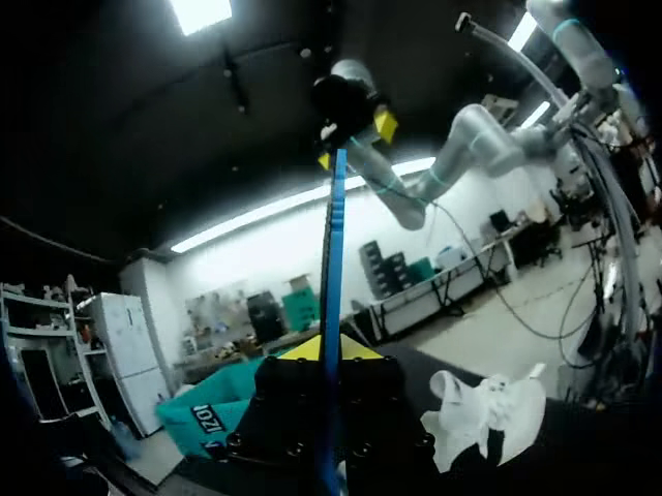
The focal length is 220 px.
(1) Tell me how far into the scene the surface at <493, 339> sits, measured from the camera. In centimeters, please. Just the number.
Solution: 160.6
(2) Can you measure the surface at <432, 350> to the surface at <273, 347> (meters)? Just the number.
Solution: 1.938
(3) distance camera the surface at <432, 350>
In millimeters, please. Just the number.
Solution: 2140
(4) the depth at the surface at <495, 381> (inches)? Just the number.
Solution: 7.1
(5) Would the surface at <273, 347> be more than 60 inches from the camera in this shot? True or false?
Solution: True
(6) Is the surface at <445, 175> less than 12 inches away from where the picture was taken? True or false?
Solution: False
